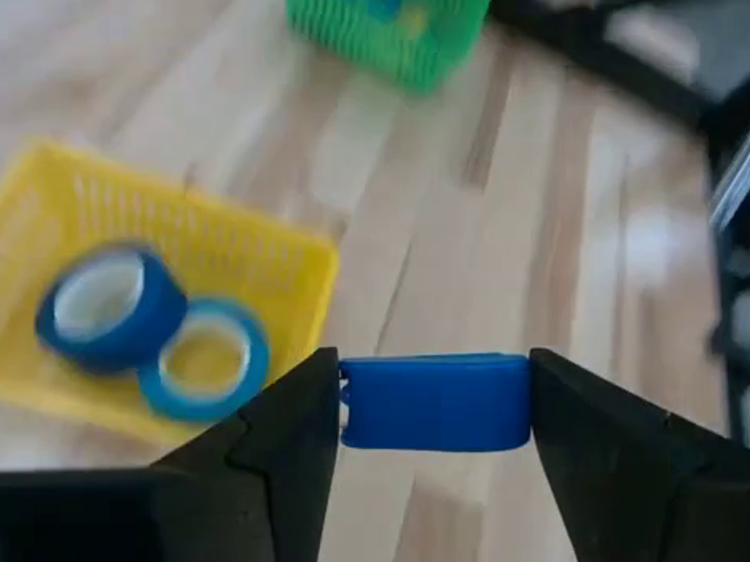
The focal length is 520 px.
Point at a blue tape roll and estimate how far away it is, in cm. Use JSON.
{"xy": [435, 405], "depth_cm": 9.9}
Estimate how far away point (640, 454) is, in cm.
6.6
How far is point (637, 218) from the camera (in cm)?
45.6
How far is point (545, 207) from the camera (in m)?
0.420
